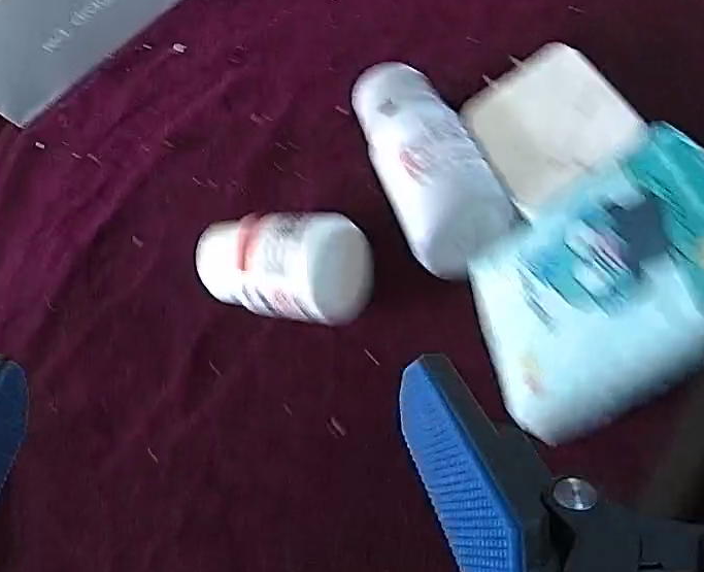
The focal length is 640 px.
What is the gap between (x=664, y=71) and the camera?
18.7cm

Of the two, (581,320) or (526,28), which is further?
(526,28)

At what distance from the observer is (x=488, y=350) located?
18.6 cm

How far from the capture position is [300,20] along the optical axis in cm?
31.4

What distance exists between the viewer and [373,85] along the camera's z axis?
22.0cm

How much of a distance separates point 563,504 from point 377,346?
129 millimetres

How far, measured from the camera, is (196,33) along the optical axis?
368 millimetres

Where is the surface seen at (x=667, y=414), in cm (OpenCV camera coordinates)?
(8.3, 3.5, 14.9)

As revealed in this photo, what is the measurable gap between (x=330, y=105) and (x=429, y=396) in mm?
190

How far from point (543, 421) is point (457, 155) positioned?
8.1 centimetres

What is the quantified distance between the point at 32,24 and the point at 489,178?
0.371 m

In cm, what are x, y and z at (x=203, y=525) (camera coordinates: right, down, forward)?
(-4.9, 8.6, 21.1)

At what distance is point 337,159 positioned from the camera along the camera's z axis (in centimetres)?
25.5

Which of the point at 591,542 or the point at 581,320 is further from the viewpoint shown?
the point at 581,320

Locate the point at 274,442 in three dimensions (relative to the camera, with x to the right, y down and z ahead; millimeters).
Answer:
(-25, 54, 212)

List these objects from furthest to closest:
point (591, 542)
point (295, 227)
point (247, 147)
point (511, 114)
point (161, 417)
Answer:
point (247, 147), point (161, 417), point (295, 227), point (511, 114), point (591, 542)

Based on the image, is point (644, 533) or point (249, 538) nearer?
point (644, 533)

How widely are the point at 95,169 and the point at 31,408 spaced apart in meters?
0.157

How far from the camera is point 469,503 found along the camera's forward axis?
0.092m

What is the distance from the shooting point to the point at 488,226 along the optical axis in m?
0.178

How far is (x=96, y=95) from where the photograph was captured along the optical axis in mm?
412

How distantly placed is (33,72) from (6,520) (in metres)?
0.333

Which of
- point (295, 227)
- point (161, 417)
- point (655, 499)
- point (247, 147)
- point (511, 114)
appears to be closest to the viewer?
point (655, 499)
